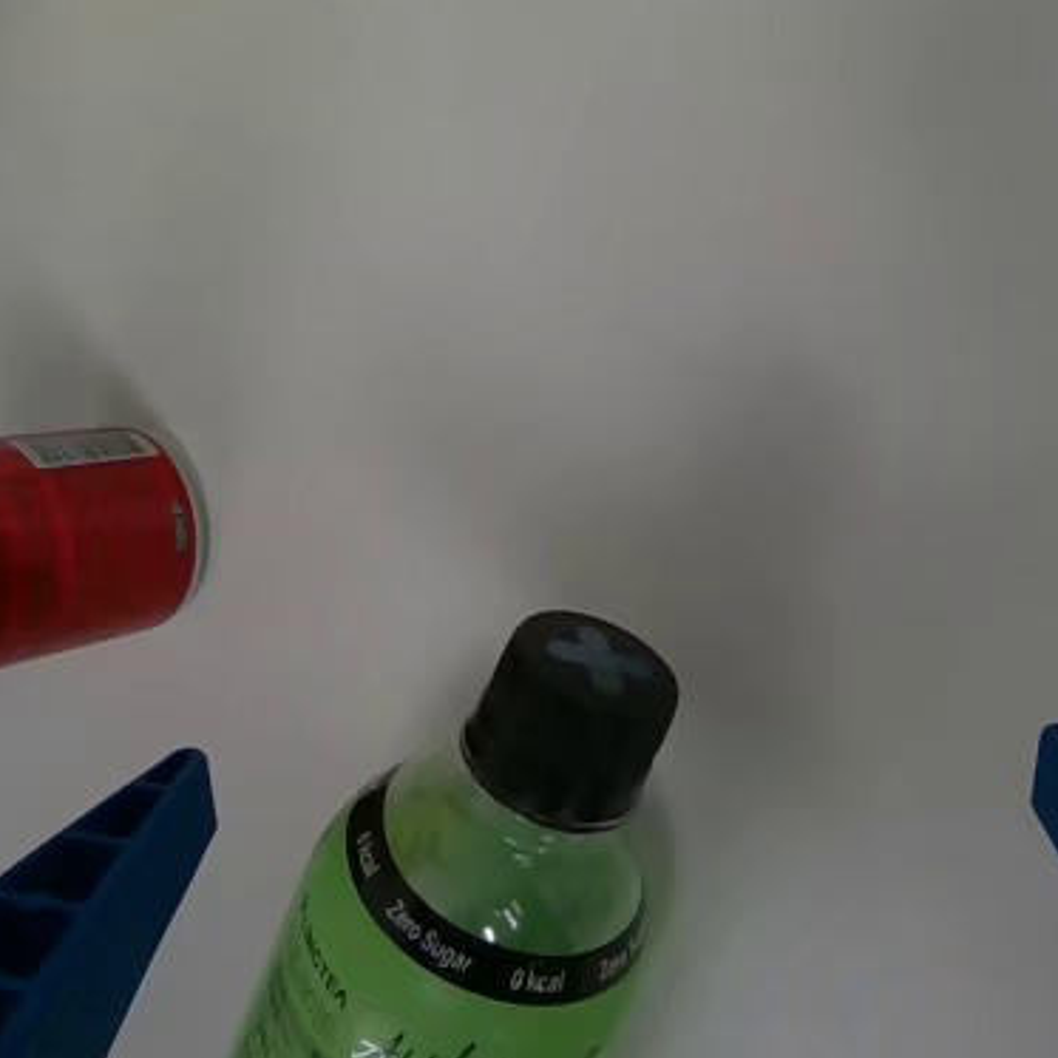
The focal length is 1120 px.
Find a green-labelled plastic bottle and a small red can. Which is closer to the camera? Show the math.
Green-labelled plastic bottle: at (432, 1014), depth ≈ 17.0 cm
Small red can: at (66, 546), depth ≈ 24.3 cm
Depths: 17.0 < 24.3
Closer to the camera: green-labelled plastic bottle
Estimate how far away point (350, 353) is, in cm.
24.8
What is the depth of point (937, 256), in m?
0.181
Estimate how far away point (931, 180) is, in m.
0.181
